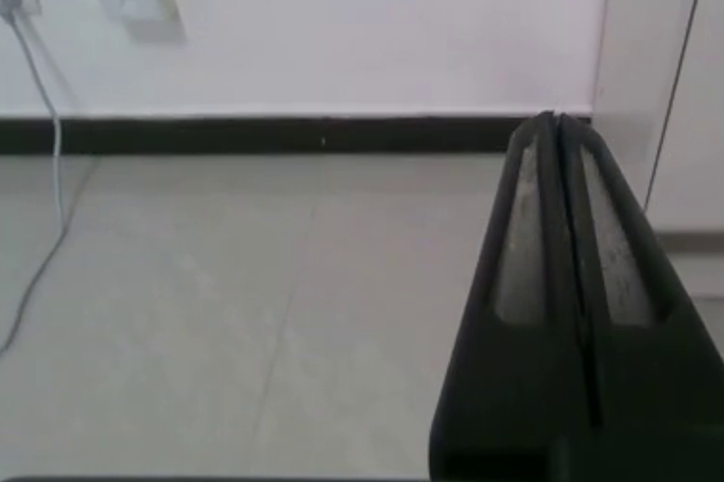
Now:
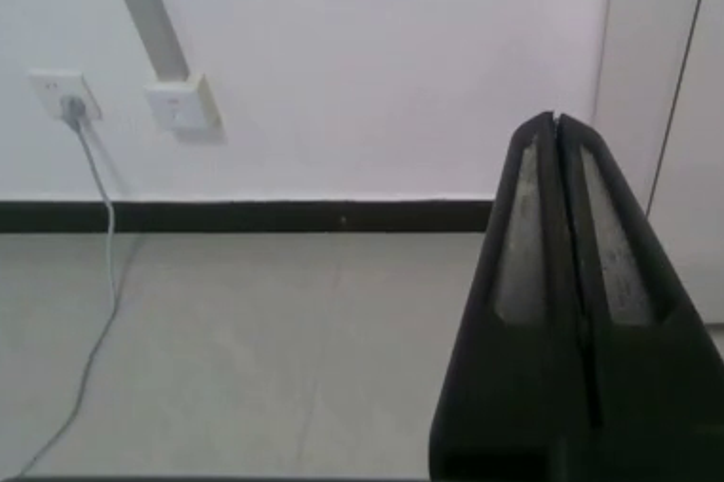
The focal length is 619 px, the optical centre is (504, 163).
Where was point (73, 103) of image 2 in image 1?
out of view
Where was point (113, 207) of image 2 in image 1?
[60, 124]
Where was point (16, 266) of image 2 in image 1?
out of view
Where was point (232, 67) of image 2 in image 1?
out of view
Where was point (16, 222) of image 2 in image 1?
out of view
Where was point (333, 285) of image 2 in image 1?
[311, 209]
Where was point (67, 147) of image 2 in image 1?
[4, 49]
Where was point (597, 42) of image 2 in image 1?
out of view
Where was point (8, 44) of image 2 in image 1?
out of view
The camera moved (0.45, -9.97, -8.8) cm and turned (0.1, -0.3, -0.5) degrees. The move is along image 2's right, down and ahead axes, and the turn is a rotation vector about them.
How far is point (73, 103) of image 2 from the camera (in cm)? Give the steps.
Same point in image 1: out of view, so can't triangulate
Depth by eye ≈ 66.6 cm
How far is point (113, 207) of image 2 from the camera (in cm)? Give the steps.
Same point in image 1: (60, 124)
Lens distortion: small
Without the rotation = (60, 124) rotated by (-0.1, 0.3, 0.5) degrees = (65, 121)
Shift in y = 121 - 207 = -86 px
Pixels from centre = 121 - 163 = -42 px
Depth = (focal length * move down - pixels from centre * move ahead) / shift = (619 * (-9.97) - (-42) * (-8.8)) / (-86) = (-6171.43 - 369.6) / (-86) = -6541.03 / (-86) = 76.1 cm
